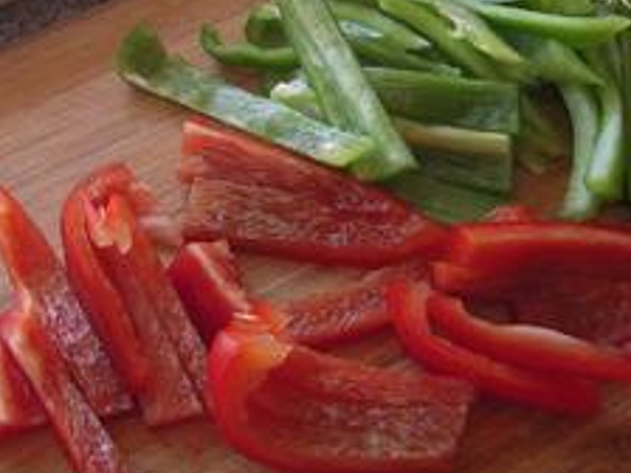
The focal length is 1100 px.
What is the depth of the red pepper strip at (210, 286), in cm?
27.4
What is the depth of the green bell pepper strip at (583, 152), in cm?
29.9
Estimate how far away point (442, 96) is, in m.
0.310
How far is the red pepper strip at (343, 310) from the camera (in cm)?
26.9
